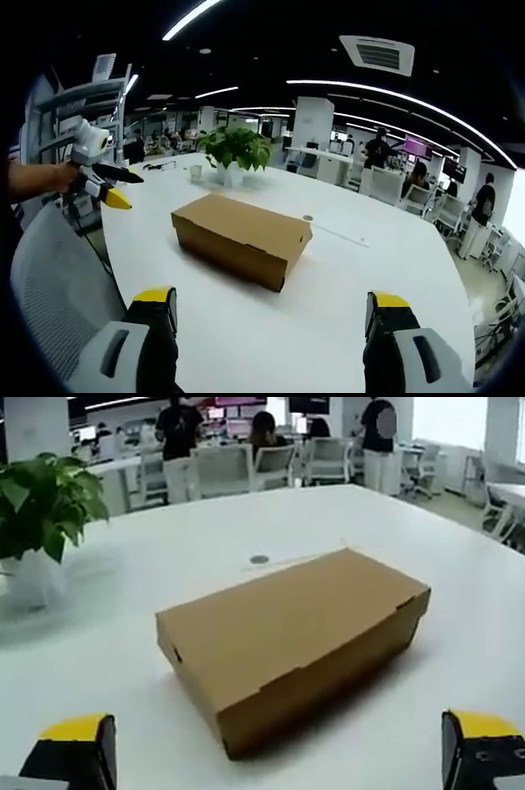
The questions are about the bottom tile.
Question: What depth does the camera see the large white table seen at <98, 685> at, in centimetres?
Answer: About 34.6 centimetres.

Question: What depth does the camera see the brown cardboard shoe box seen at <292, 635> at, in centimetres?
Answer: About 28.6 centimetres.

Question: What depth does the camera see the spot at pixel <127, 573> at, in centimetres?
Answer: About 61.1 centimetres.

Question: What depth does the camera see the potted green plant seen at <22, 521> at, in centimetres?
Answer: About 37.6 centimetres.

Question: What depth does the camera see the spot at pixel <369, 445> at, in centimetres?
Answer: About 309.7 centimetres.

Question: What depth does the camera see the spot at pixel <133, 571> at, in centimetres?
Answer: About 62.0 centimetres.

